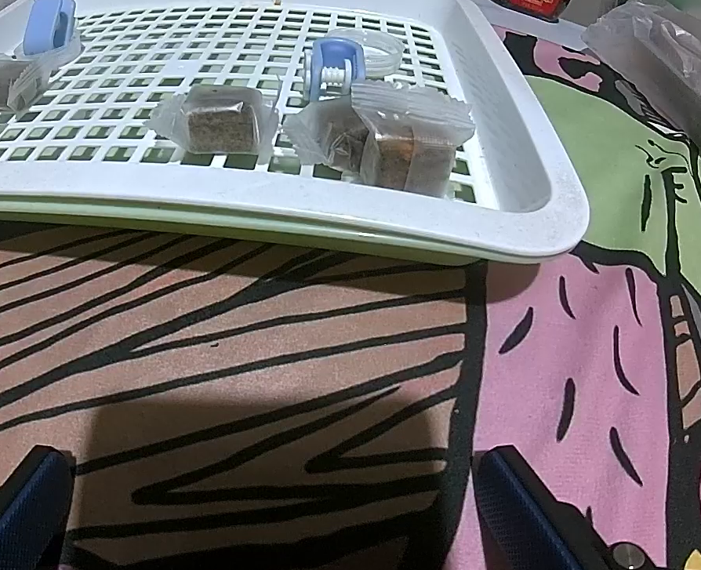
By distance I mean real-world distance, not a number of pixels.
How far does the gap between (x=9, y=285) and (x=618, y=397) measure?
206 mm

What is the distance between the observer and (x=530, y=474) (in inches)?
3.69

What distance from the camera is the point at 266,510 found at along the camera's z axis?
104 millimetres

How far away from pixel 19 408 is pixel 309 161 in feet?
0.40

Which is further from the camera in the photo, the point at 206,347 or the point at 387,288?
the point at 387,288

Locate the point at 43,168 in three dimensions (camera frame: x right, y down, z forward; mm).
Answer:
(-86, -35, 115)

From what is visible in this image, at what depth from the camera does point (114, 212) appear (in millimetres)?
118

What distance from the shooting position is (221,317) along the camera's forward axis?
0.14 meters

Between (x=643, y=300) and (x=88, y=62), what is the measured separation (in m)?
0.29

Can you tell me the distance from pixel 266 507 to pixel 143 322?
66 millimetres

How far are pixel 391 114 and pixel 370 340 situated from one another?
0.224 feet

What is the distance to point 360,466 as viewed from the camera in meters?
0.11

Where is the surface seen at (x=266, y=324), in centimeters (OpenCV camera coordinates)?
(-2.4, 1.1, 13.8)

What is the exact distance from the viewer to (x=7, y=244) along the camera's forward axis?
14.4 centimetres

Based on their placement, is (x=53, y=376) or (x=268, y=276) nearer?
(x=53, y=376)

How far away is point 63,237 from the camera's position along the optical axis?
5.89 inches

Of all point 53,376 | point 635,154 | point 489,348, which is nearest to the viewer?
point 53,376

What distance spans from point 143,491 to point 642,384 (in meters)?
0.16

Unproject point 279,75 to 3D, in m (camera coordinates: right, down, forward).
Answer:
(-0.031, -0.100, 0.213)

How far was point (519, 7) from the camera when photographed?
410 mm

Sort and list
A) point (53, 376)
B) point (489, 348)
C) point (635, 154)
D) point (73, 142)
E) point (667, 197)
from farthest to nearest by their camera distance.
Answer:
point (635, 154) → point (667, 197) → point (73, 142) → point (489, 348) → point (53, 376)

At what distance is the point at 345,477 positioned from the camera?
0.11m

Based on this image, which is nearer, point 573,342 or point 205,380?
point 205,380
